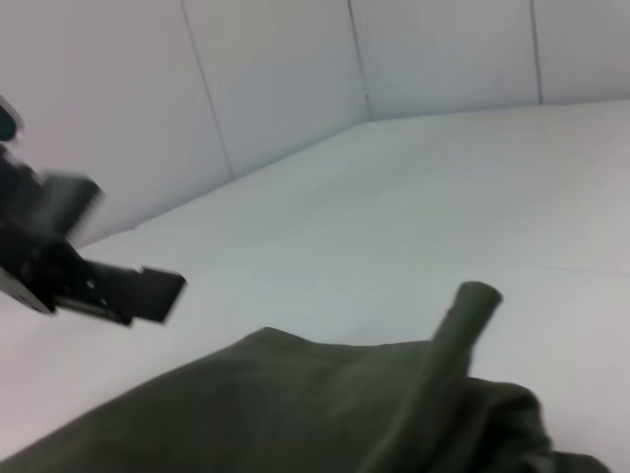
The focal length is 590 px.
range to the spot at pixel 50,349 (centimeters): 55.0
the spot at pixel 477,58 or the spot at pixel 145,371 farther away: spot at pixel 477,58
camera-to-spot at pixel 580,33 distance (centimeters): 90.9
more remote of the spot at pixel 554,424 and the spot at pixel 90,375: spot at pixel 90,375
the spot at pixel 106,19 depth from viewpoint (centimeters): 88.3
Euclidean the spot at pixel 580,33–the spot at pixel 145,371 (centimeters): 80.5
